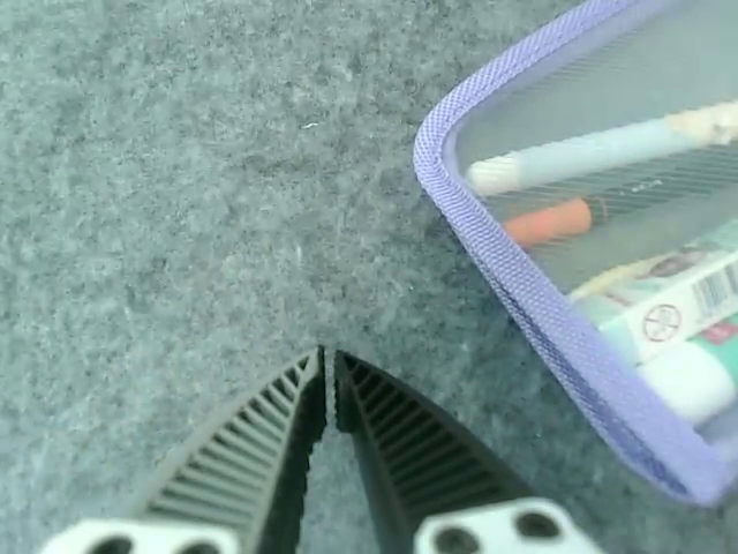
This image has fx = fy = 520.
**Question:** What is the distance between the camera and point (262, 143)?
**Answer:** About 18.0 centimeters.

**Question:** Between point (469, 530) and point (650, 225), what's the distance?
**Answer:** About 11.2 centimeters.

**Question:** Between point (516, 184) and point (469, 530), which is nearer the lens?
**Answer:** Point (469, 530).

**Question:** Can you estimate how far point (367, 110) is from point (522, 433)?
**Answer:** About 11.6 centimeters.

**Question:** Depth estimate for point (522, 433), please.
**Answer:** About 15.7 centimeters.

